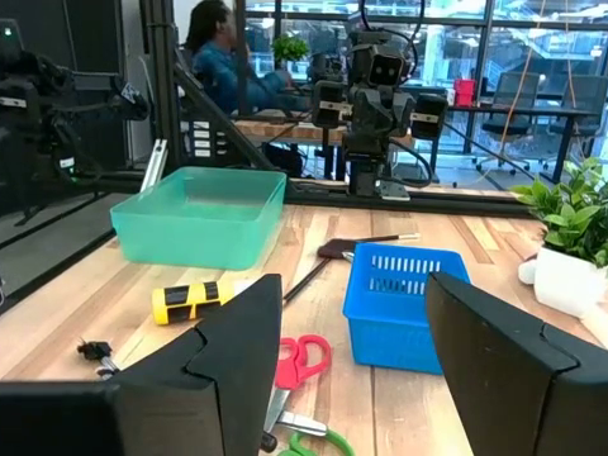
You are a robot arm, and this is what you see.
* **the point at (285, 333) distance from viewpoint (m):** 0.40
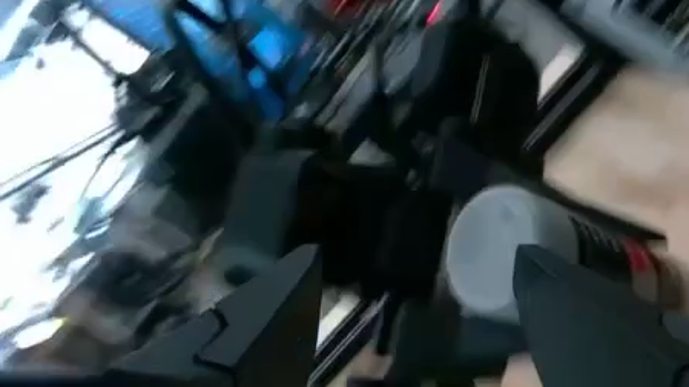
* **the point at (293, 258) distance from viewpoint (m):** 0.10
